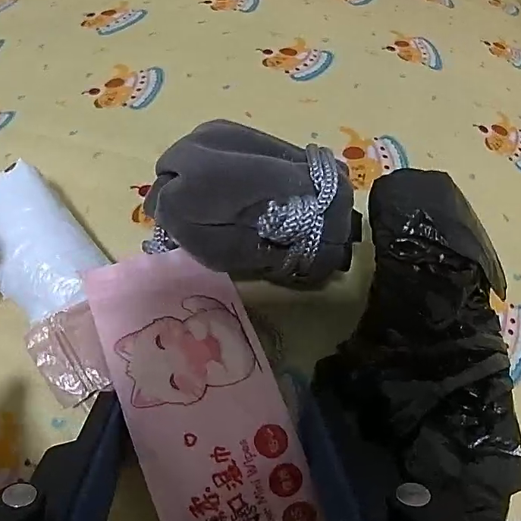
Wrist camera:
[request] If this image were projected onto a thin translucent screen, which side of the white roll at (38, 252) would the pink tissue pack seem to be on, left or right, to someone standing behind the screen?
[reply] left
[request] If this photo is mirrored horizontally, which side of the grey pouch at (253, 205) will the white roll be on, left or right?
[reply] right
